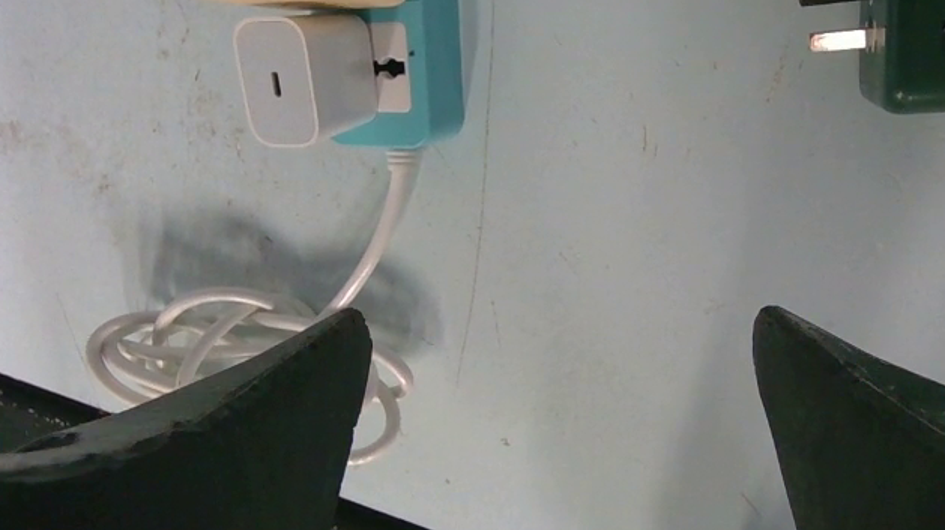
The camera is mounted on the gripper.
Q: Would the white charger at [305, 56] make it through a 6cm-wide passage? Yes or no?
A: Yes.
